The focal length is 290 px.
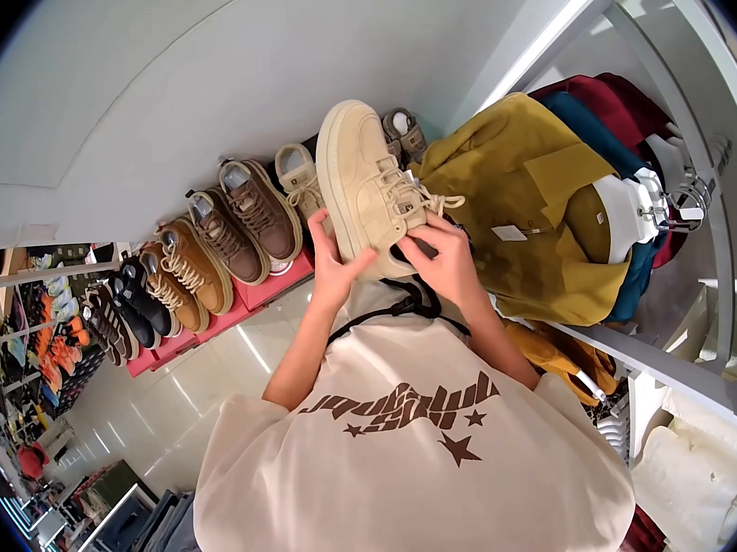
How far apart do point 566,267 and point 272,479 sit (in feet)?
1.572

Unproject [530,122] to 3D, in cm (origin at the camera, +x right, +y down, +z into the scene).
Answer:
(21.2, -20.6, 29.3)

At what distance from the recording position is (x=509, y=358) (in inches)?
15.89

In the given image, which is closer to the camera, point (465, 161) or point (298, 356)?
point (298, 356)

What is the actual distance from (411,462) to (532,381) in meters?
0.309

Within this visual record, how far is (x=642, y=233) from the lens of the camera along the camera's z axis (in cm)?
22.5

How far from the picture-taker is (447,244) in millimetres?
354

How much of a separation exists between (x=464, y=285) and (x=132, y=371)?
42.37 inches

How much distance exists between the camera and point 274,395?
1.387ft

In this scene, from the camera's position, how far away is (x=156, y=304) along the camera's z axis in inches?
24.52

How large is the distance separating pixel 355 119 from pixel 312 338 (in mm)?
322

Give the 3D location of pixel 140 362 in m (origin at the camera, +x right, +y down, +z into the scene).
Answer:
(-0.773, 0.285, 0.696)

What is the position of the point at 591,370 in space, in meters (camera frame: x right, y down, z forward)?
(0.797, 0.338, 0.744)

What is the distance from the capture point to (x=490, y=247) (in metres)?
0.780

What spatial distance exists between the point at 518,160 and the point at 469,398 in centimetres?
37.3

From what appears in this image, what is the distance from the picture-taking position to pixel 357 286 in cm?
59.6

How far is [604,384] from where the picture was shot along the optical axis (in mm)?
681

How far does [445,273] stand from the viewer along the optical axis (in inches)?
14.36

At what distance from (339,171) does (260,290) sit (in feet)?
1.409

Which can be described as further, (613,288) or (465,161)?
(465,161)
